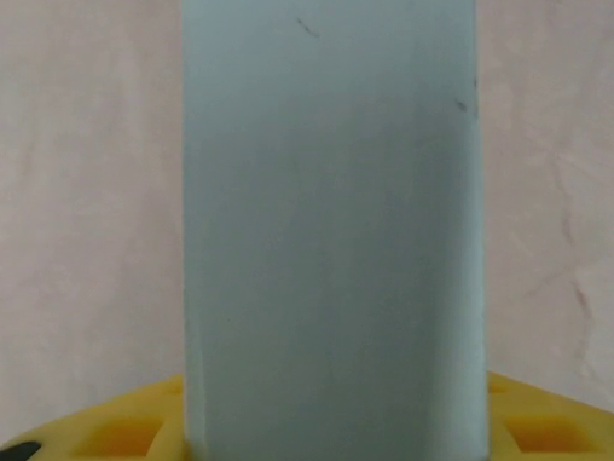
The distance from the camera to the spot at pixel (244, 96) comes out to 2.4 in.
The spot at pixel (28, 379) lies at a distance from the spot at pixel (598, 179) of about 11.4 in.
Weighing the spot at pixel (76, 271) against the spot at pixel (411, 456) for camera distance, the nearer is the spot at pixel (411, 456).
Taking depth into account, the spot at pixel (244, 96) and the spot at pixel (76, 271) are 8.9 in apart.
distance from the spot at pixel (180, 299) to the spot at pixel (12, 189) is roughly 5.5 in
Of the spot at pixel (28, 379) and the spot at pixel (180, 299), the shallower in depth is the spot at pixel (180, 299).
In camera coordinates, the spot at pixel (12, 189) has a depth of 11.0 in.
